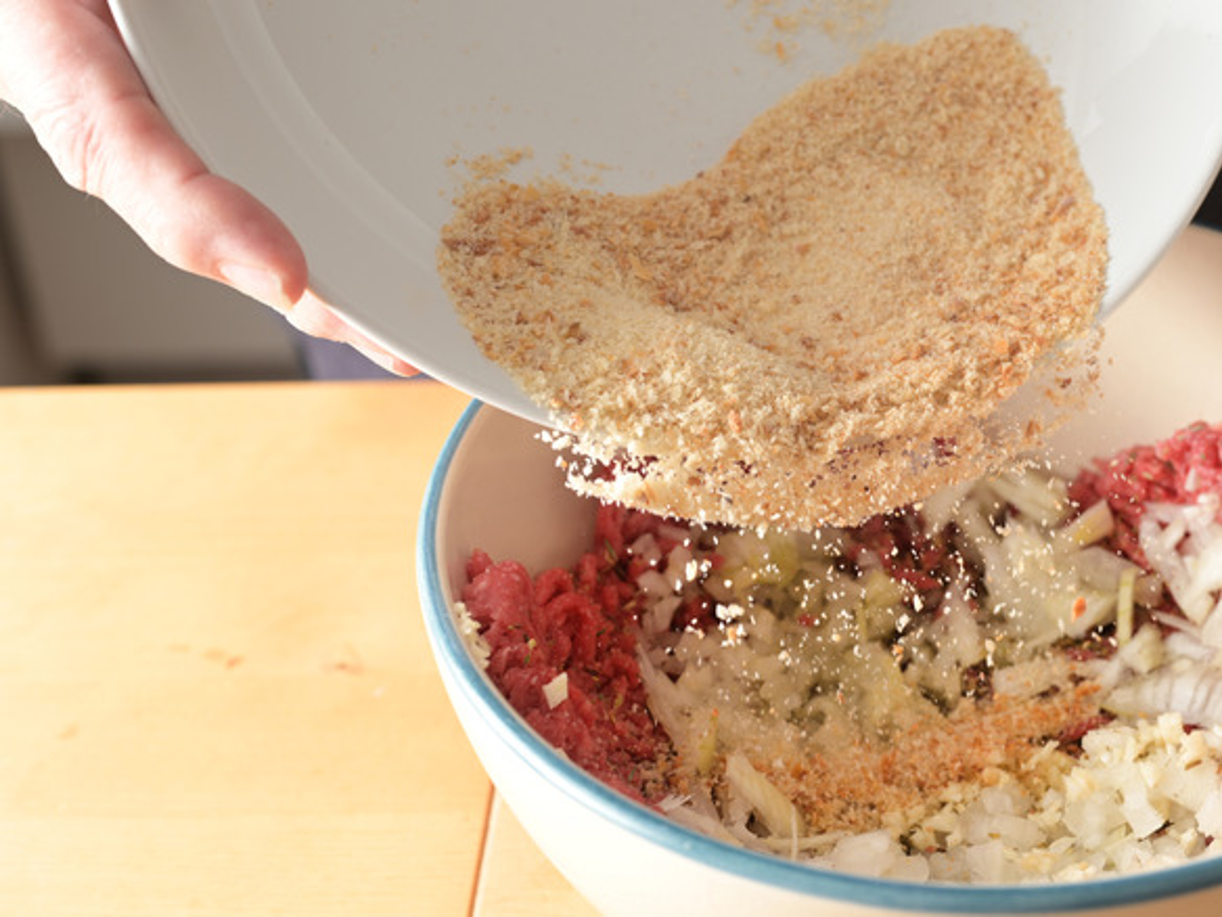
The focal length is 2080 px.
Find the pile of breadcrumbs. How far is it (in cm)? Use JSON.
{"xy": [802, 292], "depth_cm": 49.2}
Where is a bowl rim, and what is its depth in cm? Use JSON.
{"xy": [1061, 890], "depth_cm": 39.1}
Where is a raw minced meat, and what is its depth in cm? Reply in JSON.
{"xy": [967, 668], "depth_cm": 53.4}
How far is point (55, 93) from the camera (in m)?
0.448
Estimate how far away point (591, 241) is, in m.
0.487
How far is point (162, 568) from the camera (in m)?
0.589
